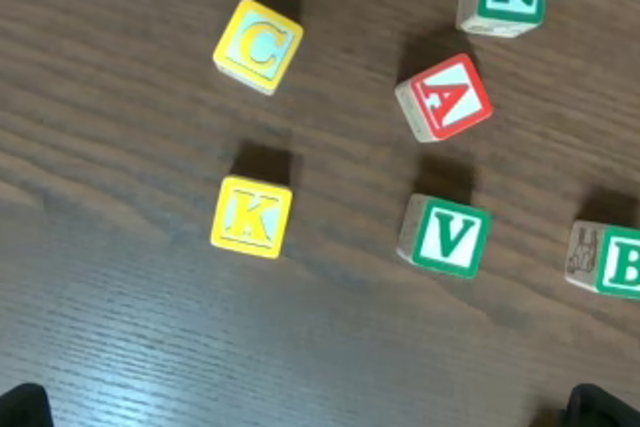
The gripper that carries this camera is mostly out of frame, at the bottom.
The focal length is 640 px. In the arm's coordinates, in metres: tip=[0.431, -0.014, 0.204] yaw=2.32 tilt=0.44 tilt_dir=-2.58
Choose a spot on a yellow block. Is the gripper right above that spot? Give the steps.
Yellow block: pixel (253, 204)
Where the gripper would land: (261, 263)
Offset right in the picture ≈ -0.004 m
Offset up in the picture ≈ 0.025 m
Picture right, in the arm's axes = (cos(yaw), sin(yaw)) = (cos(2.32), sin(2.32)) = (-0.681, 0.732)
Picture up, in the arm's axes = (-sin(yaw), cos(yaw)) = (-0.732, -0.681)
Move = offset right * picture right + offset up * picture up = -0.004 * (-0.681, 0.732) + 0.025 * (-0.732, -0.681) = (-0.016, -0.020) m
Goal = tip + move = (0.431, -0.014) + (-0.016, -0.020) = (0.415, -0.034) m
Distance to move = sqrt((-0.016)^2 + (-0.020)^2) = 0.026 m
Lined up (within 0.02 m)? 0.026 >= 0.02, so no
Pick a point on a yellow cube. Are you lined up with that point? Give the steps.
Yellow cube: pixel (253, 54)
Where the gripper would land: (261, 263)
Offset right in the picture ≈ -0.005 m
Offset up in the picture ≈ 0.088 m
Picture right, in the arm's axes = (cos(yaw), sin(yaw)) = (cos(2.32), sin(2.32)) = (-0.681, 0.732)
Picture up, in the arm's axes = (-sin(yaw), cos(yaw)) = (-0.732, -0.681)
Move = offset right * picture right + offset up * picture up = -0.005 * (-0.681, 0.732) + 0.088 * (-0.732, -0.681) = (-0.061, -0.064) m
Goal = tip + move = (0.431, -0.014) + (-0.061, -0.064) = (0.370, -0.078) m
Distance to move = sqrt((-0.061)^2 + (-0.064)^2) = 0.088 m
Lined up (within 0.02 m)? 0.088 >= 0.02, so no
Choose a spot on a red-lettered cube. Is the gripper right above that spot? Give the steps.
Red-lettered cube: pixel (443, 97)
Where the gripper would land: (261, 263)
Offset right in the picture ≈ 0.077 m
Offset up in the picture ≈ 0.072 m
Picture right, in the arm's axes = (cos(yaw), sin(yaw)) = (cos(2.32), sin(2.32)) = (-0.681, 0.732)
Picture up, in the arm's axes = (-sin(yaw), cos(yaw)) = (-0.732, -0.681)
Move = offset right * picture right + offset up * picture up = 0.077 * (-0.681, 0.732) + 0.072 * (-0.732, -0.681) = (-0.105, 0.007) m
Goal = tip + move = (0.431, -0.014) + (-0.105, 0.007) = (0.326, -0.007) m
Distance to move = sqrt((-0.105)^2 + 0.007^2) = 0.105 m
Lined up (within 0.02 m)? 0.105 >= 0.02, so no
